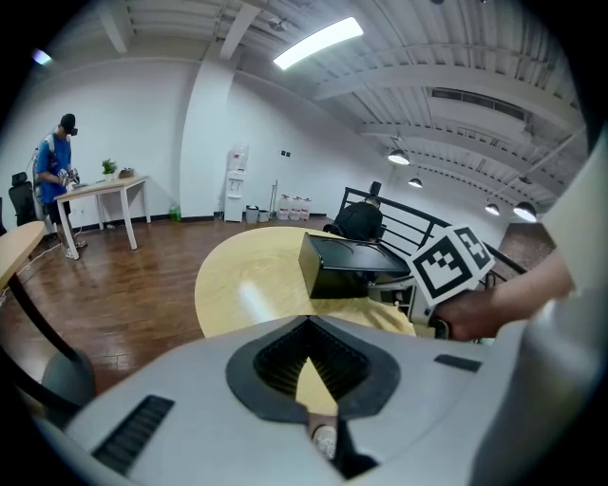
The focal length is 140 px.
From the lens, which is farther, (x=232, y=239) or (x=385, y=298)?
(x=232, y=239)

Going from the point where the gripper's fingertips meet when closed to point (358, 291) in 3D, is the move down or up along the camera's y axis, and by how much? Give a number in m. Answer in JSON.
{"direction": "down", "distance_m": 0.047}

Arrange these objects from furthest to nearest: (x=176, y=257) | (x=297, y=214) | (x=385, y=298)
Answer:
(x=297, y=214)
(x=176, y=257)
(x=385, y=298)

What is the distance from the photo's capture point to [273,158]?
2489 millimetres

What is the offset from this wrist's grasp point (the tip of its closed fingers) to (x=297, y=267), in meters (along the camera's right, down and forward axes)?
(-0.028, 0.006, 0.247)

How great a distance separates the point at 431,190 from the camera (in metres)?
3.986

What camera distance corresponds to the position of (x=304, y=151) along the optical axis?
279.1 centimetres

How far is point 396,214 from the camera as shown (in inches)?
166.51

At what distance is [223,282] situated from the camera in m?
0.251

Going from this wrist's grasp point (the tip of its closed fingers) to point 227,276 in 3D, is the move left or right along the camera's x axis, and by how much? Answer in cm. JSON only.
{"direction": "left", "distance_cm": 16.8}

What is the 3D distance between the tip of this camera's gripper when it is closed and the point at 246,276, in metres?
0.219

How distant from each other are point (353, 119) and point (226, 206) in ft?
12.554

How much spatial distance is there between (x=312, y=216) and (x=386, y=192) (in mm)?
3966

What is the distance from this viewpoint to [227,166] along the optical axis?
6.767 feet

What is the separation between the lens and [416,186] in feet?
14.322

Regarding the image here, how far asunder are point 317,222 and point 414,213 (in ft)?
7.259

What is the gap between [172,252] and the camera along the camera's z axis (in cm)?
123.2

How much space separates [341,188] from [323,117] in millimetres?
1916

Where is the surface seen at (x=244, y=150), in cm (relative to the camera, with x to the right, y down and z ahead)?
(-97.7, -149.2, 194.8)

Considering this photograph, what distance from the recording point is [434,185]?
3.886m

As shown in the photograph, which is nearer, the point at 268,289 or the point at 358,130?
the point at 268,289

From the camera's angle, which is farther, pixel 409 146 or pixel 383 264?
pixel 409 146

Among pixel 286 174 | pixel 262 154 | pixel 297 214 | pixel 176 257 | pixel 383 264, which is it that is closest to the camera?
pixel 383 264

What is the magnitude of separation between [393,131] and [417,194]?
2.866m

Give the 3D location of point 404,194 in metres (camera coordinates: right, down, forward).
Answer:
(3.809, -1.929, 4.759)

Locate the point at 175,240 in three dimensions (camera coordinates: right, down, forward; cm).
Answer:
(-162.3, -3.9, 141.8)

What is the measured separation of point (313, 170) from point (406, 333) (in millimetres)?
3500
